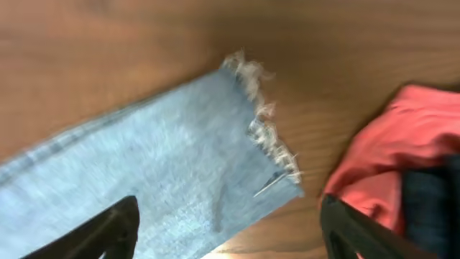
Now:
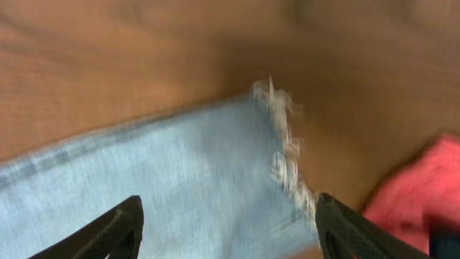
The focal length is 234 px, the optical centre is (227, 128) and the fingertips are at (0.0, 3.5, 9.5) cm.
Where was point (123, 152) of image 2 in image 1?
[111, 135]
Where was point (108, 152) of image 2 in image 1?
[97, 137]
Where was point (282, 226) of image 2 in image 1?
[266, 182]
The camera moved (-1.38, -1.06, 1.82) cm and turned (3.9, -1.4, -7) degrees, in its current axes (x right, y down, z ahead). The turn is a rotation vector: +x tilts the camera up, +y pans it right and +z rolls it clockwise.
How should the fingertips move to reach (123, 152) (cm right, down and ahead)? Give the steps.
Same point in image 1: (111, 135)
Lens distortion: small
Without the rotation = (111, 135) rotated by (-3.9, 1.4, 7) degrees = (117, 137)
Disparity in y = 137 - 152 = -15 px
Pixels from centre = 137 - 128 = 9 px
Depth = (focal length × move down - pixels from centre × move ahead) / disparity = (234 × (-1.06) - 9 × 1.82) / (-15) = (-248.04 - 16.38) / (-15) = -264.42 / (-15) = 17.6 cm
Right of the camera = (x - centre x) × depth / focal length = (123 - 227) × 17.6 / 234 = -7.8 cm
Down from the camera = (y - centre y) × depth / focal length = (152 - 128) × 17.6 / 234 = 1.8 cm
From the fingertips = (right, down, depth) - fingertips = (-7.8, 1.8, 17.6) - (0.0, 3.5, 9.5) = (-7.8, -1.7, 8.1) cm
If I closed now, would that point be between the fingertips? no
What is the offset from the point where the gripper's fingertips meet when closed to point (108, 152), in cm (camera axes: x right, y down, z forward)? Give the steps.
Same point in image 1: (97, 137)
Lens distortion: small
Without the rotation = (97, 137) rotated by (-3.9, 1.4, 7) degrees = (103, 137)
Disparity in y = 137 - 152 = -15 px
Pixels from centre = 137 - 128 = 9 px
Depth = (focal length × move down - pixels from centre × move ahead) / disparity = (234 × (-1.06) - 9 × 1.82) / (-15) = (-248.04 - 16.38) / (-15) = -264.42 / (-15) = 17.6 cm
Right of the camera = (x - centre x) × depth / focal length = (108 - 227) × 17.6 / 234 = -9.0 cm
Down from the camera = (y - centre y) × depth / focal length = (152 - 128) × 17.6 / 234 = 1.8 cm
From the fingertips = (right, down, depth) - fingertips = (-9.0, 1.8, 17.6) - (0.0, 3.5, 9.5) = (-9.0, -1.7, 8.1) cm
If I closed now, would that point be between the fingertips? no
